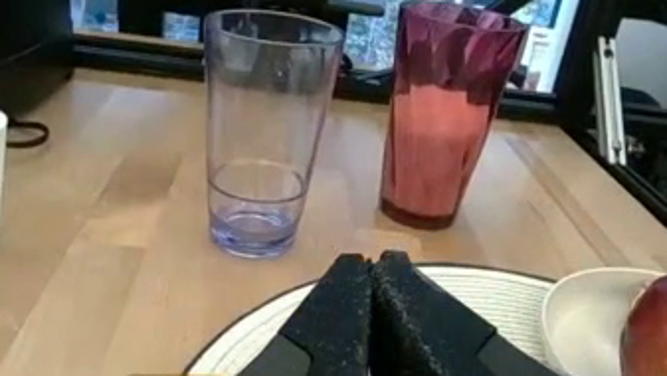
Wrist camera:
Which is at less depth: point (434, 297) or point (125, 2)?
point (434, 297)
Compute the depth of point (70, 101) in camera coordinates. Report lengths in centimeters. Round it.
62
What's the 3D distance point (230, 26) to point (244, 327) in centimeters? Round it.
18
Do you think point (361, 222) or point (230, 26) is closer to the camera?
point (230, 26)
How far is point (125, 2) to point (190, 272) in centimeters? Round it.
77
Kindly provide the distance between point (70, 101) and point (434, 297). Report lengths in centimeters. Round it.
61
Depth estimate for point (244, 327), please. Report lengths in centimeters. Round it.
35
